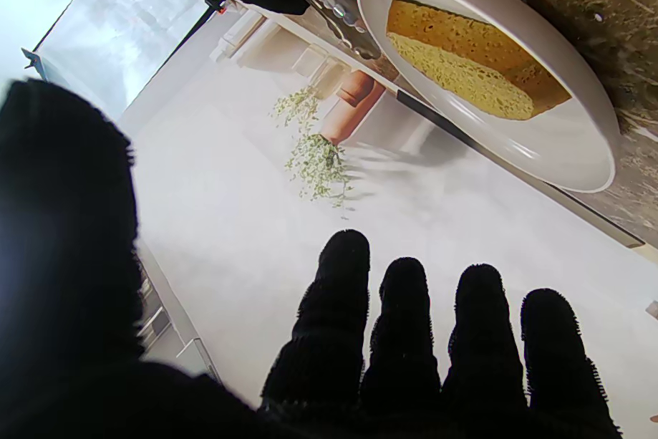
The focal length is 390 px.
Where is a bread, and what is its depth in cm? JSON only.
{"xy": [462, 52], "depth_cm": 27.4}
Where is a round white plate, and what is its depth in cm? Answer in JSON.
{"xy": [560, 145], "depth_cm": 32.4}
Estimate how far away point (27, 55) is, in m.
2.235
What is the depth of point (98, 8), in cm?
207.0
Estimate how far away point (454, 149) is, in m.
0.718
